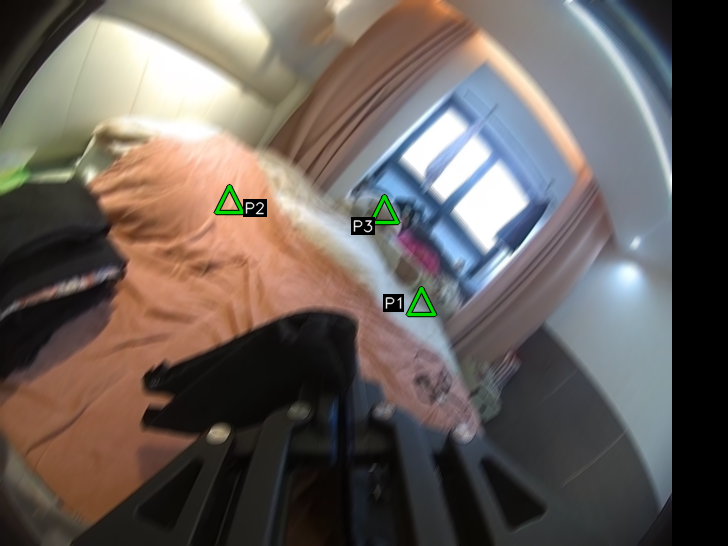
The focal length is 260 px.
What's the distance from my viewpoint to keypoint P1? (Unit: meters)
1.81
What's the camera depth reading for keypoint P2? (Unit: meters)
0.67
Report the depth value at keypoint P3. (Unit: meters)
1.63
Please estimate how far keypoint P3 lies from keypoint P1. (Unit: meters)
0.71
